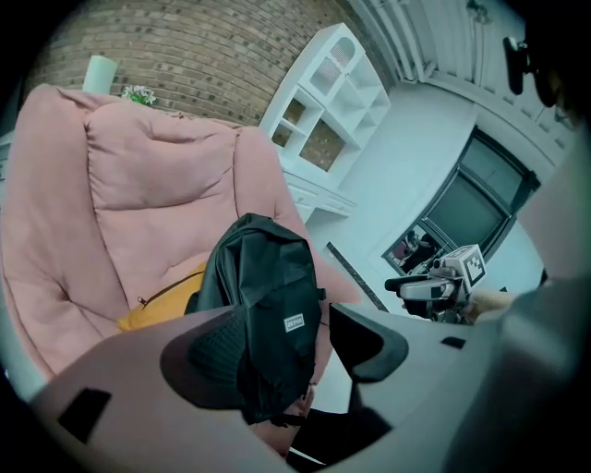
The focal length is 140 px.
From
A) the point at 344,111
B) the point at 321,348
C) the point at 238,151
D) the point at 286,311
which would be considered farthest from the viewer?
the point at 344,111

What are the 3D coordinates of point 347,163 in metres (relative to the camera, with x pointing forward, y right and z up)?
(1.390, 0.599, 0.822)

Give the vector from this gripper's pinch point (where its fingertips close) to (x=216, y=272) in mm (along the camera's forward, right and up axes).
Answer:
(76, -122, 1)

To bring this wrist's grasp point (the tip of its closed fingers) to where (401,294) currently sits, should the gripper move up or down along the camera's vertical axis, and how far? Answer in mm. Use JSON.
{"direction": "down", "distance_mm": 43}

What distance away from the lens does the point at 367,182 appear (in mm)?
1494

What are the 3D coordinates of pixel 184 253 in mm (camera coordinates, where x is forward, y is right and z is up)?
(287, -269, -42)

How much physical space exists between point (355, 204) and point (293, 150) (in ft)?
2.537

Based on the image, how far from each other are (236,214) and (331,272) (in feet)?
1.152

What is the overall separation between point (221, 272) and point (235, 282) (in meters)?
0.027

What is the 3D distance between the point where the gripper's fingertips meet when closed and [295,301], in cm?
21.0

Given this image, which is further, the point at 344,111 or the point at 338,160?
the point at 338,160

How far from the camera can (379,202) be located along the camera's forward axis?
142.7cm

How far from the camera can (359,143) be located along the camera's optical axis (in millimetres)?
1224

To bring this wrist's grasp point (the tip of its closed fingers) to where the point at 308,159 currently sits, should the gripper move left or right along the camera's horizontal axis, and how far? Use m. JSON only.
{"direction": "right", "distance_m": 0.154}

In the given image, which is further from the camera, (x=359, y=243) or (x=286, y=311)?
(x=359, y=243)

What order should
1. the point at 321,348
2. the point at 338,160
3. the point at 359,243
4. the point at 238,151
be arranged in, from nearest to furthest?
the point at 321,348
the point at 238,151
the point at 338,160
the point at 359,243

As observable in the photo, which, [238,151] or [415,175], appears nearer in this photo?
[238,151]

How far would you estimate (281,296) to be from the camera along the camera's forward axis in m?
0.278

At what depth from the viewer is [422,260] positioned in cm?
130.8

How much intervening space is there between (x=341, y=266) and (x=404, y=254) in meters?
0.832

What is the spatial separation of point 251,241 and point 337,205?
1.029 m

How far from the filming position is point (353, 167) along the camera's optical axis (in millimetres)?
1590

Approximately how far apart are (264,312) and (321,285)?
0.655 feet

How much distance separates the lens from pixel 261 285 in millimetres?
226

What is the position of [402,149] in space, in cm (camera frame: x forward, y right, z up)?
(117.3, 121.6, 98.3)

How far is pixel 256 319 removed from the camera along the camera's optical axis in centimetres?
20.0

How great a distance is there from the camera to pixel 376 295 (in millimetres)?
1503
